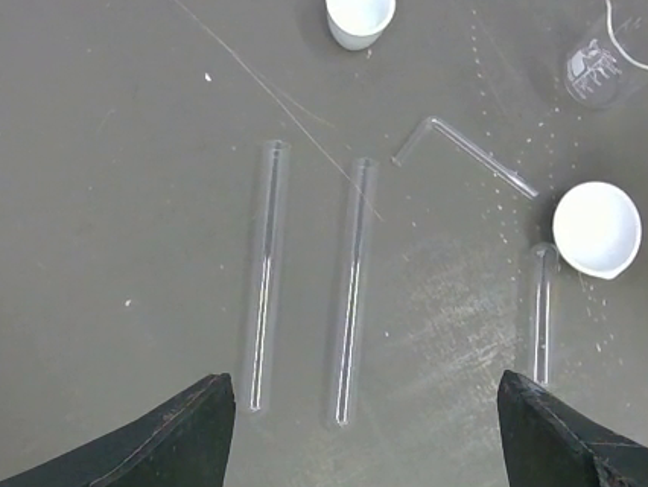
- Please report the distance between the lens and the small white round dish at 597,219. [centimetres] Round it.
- 41 cm.
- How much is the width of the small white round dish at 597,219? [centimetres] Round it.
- 6 cm.
